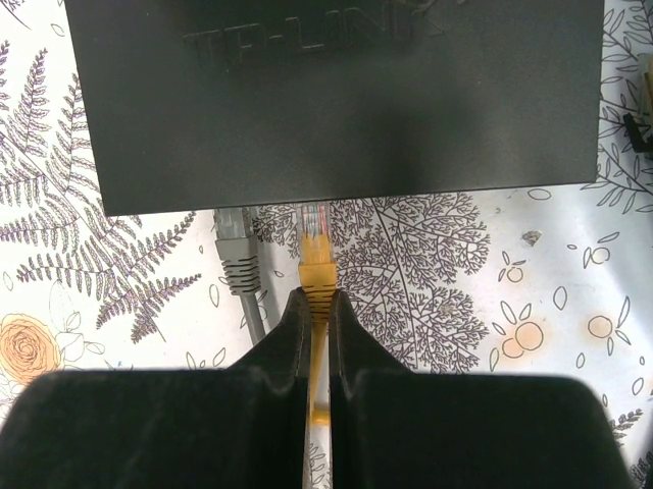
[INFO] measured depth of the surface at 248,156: 12.7 centimetres.
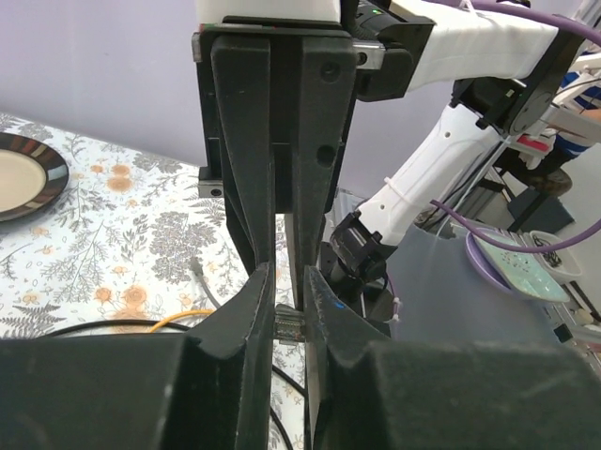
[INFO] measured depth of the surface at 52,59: 65.6 centimetres.
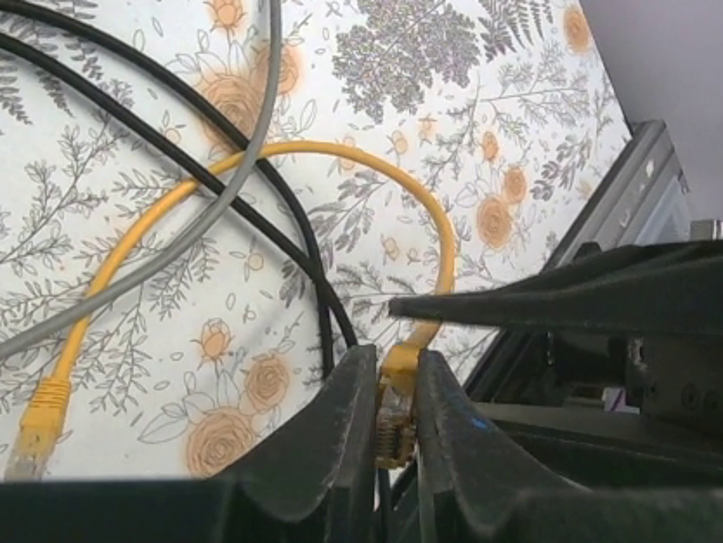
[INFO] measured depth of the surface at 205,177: 33.7 centimetres.
